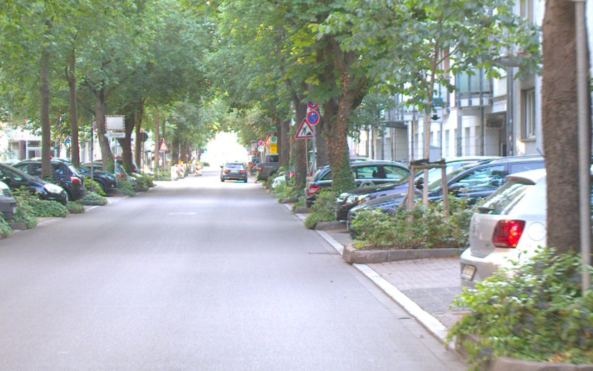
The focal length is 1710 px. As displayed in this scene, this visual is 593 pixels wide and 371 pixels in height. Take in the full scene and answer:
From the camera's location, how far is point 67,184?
49.5m

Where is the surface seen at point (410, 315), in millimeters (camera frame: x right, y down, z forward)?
(1155, 1304, 17308)

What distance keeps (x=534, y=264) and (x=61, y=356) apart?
400 centimetres

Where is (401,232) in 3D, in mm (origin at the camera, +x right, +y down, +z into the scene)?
(1578, 701, 25731)

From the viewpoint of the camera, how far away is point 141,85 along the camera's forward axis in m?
77.5

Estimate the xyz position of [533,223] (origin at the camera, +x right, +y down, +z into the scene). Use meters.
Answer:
(2.03, 0.32, 14.69)

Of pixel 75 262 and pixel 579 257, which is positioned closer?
pixel 579 257

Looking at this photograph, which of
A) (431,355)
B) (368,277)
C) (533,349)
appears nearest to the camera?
(533,349)

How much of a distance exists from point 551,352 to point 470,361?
65.0 inches

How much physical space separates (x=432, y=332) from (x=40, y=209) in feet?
83.2

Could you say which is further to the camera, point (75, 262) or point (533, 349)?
point (75, 262)

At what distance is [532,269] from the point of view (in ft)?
46.1

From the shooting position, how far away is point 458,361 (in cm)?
1331

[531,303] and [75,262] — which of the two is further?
[75,262]

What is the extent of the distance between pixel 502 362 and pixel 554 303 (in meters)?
0.63

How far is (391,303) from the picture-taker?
61.4 ft

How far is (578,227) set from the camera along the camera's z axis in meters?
12.7

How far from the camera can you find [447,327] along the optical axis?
15875 millimetres

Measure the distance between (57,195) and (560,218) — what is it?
3552cm

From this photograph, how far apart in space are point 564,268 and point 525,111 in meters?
39.4

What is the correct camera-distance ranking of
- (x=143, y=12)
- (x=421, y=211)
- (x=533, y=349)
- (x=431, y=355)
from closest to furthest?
(x=533, y=349), (x=431, y=355), (x=421, y=211), (x=143, y=12)

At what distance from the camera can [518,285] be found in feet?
40.8

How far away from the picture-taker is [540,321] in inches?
488
